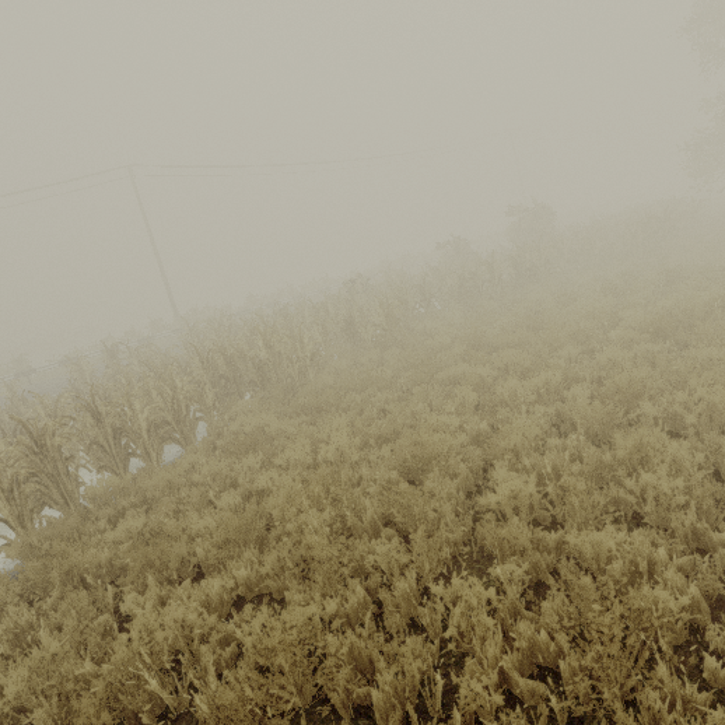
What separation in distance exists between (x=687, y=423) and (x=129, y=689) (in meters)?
6.26

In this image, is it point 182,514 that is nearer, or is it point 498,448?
point 498,448

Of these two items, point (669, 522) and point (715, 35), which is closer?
point (669, 522)

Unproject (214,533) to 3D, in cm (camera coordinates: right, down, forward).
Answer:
(-174, 201, 554)

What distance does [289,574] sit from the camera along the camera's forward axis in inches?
186

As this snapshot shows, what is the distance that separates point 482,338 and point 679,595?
25.3ft

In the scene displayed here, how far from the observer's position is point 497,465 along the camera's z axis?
512cm

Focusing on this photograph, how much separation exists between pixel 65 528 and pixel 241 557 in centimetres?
304

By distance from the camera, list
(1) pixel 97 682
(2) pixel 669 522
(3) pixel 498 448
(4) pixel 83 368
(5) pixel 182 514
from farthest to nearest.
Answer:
1. (4) pixel 83 368
2. (5) pixel 182 514
3. (3) pixel 498 448
4. (2) pixel 669 522
5. (1) pixel 97 682

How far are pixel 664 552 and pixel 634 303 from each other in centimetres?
932

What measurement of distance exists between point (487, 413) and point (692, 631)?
13.7 feet

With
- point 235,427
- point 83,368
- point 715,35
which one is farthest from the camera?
point 715,35

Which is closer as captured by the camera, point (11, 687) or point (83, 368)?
point (11, 687)

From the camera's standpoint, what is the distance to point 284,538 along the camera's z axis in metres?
4.83

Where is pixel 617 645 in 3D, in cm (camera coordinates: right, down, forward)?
(158, 173, 282)

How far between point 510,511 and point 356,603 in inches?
66.8

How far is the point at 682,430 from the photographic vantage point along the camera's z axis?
5622 millimetres

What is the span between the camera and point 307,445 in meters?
6.77

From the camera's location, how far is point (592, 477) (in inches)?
198

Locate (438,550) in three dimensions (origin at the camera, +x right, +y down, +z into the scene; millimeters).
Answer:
(772, 1859, 4578)

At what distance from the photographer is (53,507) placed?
7420 mm

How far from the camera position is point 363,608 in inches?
165

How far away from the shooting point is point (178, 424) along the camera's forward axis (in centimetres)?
943
